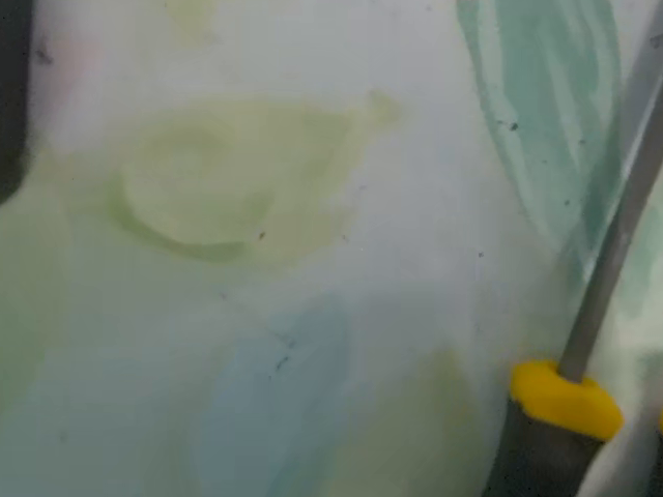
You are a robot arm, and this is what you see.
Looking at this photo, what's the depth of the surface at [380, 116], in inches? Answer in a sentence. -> The surface at [380, 116] has a depth from the camera of 3.8 in.
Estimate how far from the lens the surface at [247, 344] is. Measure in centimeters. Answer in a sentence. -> The estimated depth of the surface at [247, 344] from the camera is 10.6 cm.
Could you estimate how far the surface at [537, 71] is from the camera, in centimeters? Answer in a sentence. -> Measured from the camera, the surface at [537, 71] is 9.4 cm away.
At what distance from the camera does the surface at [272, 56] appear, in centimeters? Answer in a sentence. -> The camera is separated from the surface at [272, 56] by 9.6 cm.
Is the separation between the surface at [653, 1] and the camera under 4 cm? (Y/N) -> N
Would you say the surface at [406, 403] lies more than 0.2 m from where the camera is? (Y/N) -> N
